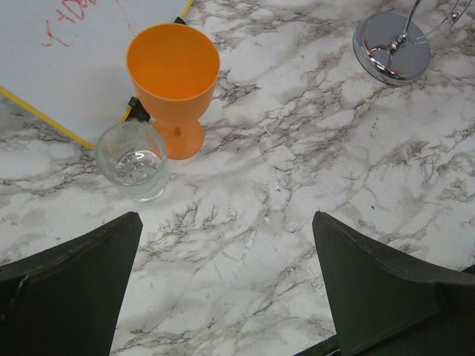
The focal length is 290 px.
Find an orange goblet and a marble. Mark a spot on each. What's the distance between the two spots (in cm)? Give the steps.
Orange goblet: at (172, 58), depth ≈ 30.5 cm
Marble: at (307, 135), depth ≈ 46.1 cm
Offset in the image plane ≈ 18.7 cm
Depth offset = 46.1 − 30.5 = 15.6 cm
Straight-line distance = √(offset in the image plane² + depth offset²) = √(18.7² + 15.6²) = 24.4 cm
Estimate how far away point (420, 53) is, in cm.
52.9
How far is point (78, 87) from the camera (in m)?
0.331
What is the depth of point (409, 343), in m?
0.069
